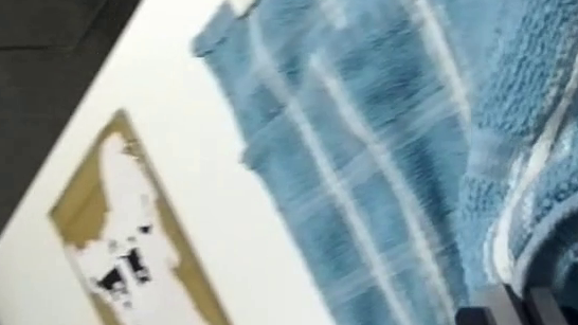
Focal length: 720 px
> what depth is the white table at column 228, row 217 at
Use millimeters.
485 mm
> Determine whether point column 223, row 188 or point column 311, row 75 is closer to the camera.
Point column 311, row 75
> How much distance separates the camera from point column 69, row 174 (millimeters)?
647 mm
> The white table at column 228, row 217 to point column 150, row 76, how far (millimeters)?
110 mm
